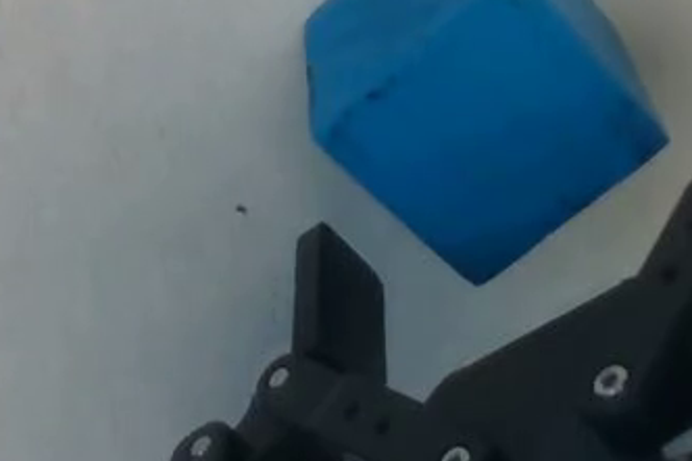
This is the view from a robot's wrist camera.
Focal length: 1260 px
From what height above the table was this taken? 10.0 inches.
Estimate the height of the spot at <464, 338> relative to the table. 0.0 inches.
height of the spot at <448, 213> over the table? 1.9 inches.
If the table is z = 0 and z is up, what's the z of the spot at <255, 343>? 0.0 inches.
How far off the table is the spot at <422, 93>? 1.9 inches.
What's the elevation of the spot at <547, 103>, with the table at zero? 1.9 inches.
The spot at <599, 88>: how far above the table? 1.9 inches.
